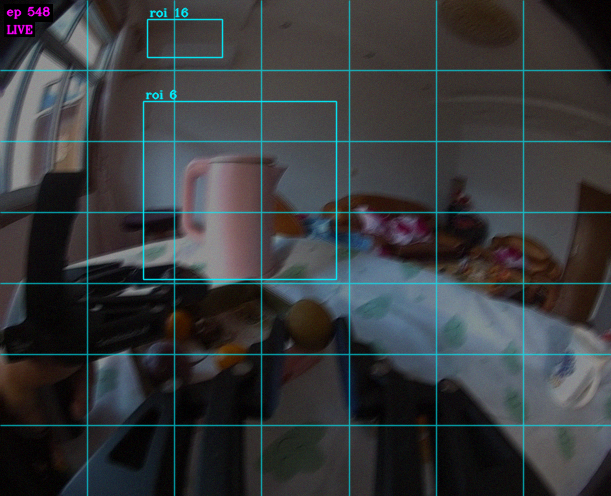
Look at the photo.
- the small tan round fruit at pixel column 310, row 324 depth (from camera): 110 mm
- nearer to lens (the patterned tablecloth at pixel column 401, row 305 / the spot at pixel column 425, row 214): the patterned tablecloth at pixel column 401, row 305
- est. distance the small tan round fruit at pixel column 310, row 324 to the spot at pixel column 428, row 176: 4152 mm
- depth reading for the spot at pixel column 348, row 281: 424 mm
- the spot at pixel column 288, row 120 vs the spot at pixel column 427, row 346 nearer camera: the spot at pixel column 427, row 346
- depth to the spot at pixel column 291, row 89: 2138 mm
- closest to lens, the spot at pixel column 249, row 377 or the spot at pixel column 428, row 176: the spot at pixel column 249, row 377
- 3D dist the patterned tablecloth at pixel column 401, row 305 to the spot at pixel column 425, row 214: 3384 mm
